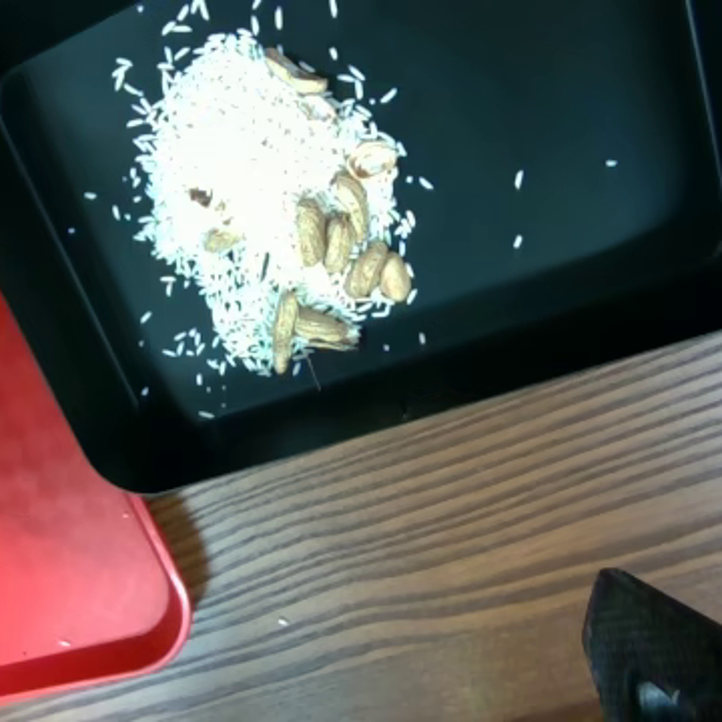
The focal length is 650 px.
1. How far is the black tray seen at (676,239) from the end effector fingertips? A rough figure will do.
Around 23 centimeters.
